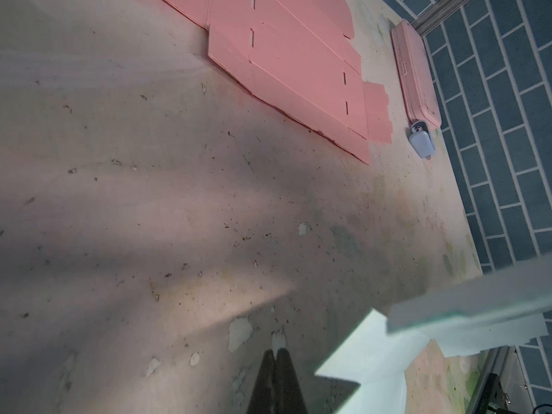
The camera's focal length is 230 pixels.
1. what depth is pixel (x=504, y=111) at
I'd estimate 0.555 m.
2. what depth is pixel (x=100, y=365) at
I'd estimate 0.110 m.
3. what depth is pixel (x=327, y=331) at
I'd estimate 0.204 m.
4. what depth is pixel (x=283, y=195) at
I'd estimate 0.213 m.
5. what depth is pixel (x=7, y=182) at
I'd estimate 0.110 m.
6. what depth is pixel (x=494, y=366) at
I'd estimate 0.447 m.
